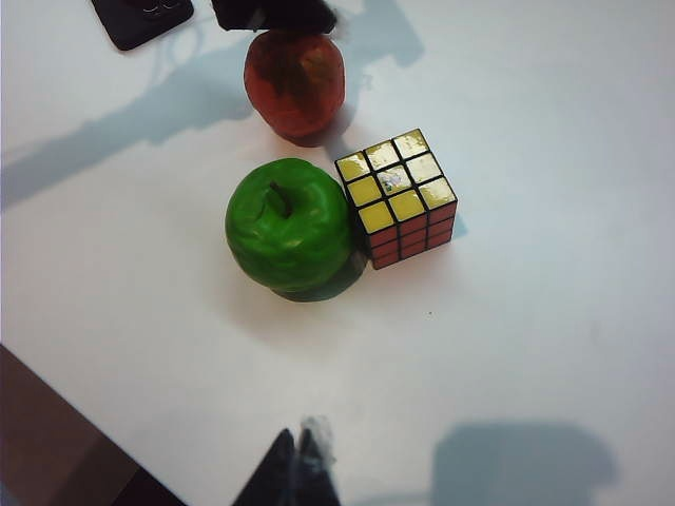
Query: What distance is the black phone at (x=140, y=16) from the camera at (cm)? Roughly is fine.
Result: roughly 44 cm
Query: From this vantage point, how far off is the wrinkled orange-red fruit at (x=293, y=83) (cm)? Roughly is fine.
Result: roughly 32 cm
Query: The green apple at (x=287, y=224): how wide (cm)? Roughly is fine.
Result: roughly 7 cm
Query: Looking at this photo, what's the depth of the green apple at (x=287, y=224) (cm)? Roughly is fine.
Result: roughly 28 cm
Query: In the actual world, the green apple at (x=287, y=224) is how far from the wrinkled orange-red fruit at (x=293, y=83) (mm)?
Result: roughly 105 mm
